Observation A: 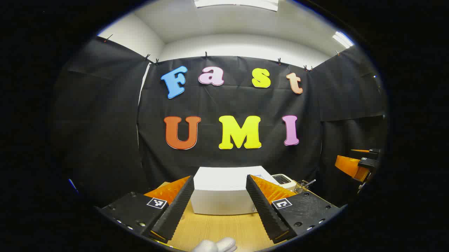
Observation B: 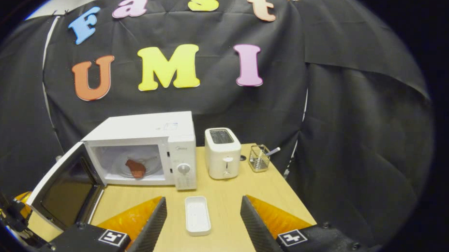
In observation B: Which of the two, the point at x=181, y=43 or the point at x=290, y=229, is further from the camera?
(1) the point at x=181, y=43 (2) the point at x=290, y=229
1
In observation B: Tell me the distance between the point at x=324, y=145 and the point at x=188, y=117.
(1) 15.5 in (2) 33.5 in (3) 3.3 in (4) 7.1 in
2
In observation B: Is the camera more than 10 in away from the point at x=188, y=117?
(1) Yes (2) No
1
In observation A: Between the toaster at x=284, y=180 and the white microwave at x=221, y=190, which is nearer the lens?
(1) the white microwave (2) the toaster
1
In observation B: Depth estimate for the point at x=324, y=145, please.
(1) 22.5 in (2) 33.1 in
2
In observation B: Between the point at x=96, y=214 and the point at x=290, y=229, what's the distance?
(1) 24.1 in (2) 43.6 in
1
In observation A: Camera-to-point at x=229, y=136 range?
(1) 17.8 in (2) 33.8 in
2
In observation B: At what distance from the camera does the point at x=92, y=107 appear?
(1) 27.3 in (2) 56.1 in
1
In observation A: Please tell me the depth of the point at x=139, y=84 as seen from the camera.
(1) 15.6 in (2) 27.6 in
2
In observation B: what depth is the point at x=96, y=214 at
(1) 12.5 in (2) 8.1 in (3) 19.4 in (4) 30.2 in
1
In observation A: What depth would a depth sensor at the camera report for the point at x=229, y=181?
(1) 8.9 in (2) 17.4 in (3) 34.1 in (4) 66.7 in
2
